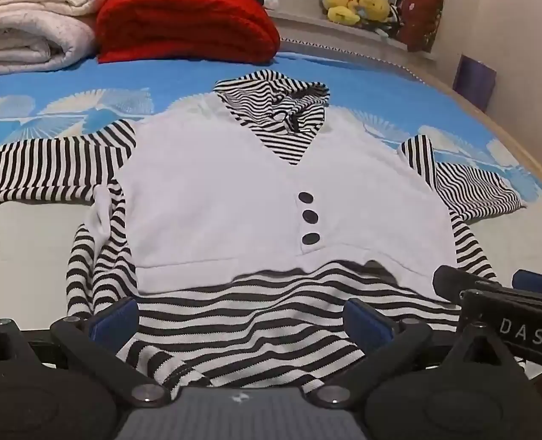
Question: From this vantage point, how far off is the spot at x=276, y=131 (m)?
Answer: 0.548

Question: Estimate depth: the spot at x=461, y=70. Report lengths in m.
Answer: 1.224

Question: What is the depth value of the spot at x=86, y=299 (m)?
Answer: 0.211

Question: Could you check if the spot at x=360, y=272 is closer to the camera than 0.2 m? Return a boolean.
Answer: false

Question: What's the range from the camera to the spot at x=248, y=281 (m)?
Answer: 0.299

